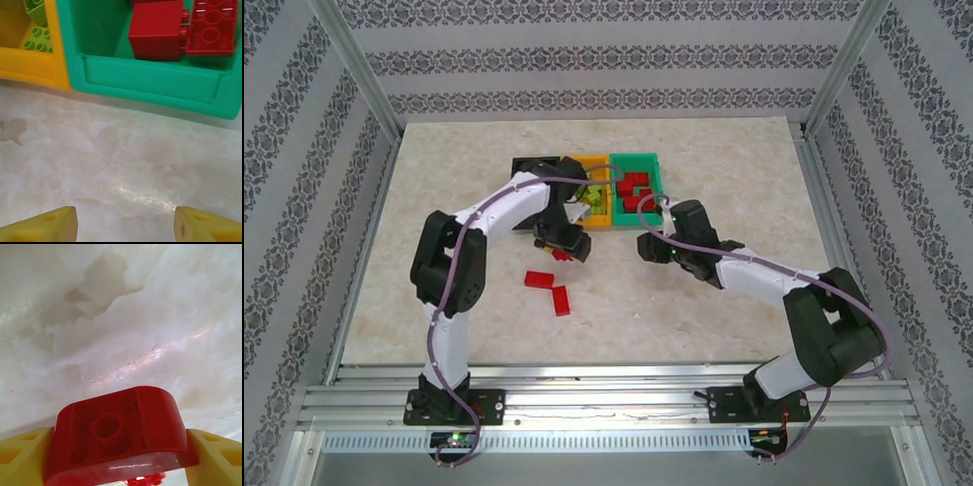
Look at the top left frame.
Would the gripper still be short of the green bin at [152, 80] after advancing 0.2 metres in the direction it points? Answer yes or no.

no

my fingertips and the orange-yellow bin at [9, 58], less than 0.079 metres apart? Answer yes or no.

no

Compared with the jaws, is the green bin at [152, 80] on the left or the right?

right

